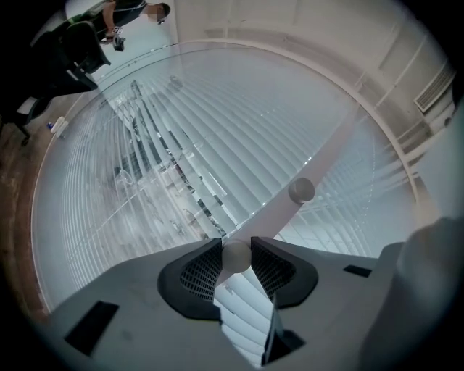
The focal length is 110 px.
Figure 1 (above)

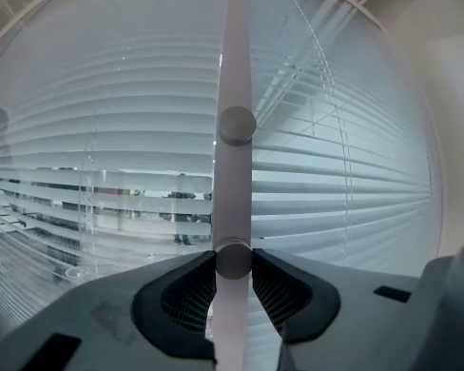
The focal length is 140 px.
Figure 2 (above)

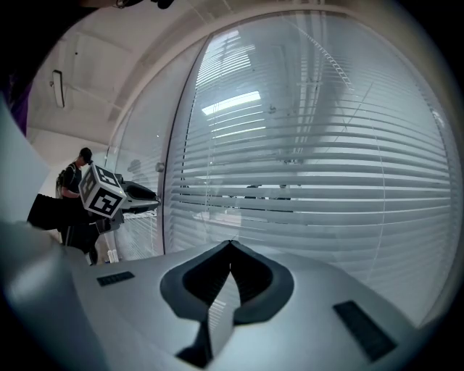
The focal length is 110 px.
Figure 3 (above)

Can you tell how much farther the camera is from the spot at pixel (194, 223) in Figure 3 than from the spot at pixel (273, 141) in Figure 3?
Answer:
That's about 6.2 cm.
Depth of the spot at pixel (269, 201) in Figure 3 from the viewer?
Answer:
Close to 19.4 cm.
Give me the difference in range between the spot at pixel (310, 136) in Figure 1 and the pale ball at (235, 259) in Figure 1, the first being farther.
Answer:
Approximately 8.6 cm.
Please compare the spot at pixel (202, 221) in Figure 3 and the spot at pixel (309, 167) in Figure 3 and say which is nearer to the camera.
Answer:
the spot at pixel (309, 167) in Figure 3
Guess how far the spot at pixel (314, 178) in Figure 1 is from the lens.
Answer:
About 14.3 cm from the camera.
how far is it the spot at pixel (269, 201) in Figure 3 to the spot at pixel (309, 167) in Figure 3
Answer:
~9.6 cm
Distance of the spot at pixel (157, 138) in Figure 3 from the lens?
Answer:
Somewhere near 38.0 cm.
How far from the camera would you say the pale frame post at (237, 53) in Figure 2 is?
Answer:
Looks like 13.6 cm.
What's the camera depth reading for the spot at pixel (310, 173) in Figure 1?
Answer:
The depth is 14.1 cm.
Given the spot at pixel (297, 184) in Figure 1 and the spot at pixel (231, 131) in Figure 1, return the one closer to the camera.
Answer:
The spot at pixel (297, 184) in Figure 1.
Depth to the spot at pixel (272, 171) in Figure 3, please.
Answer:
19.7 cm or so.
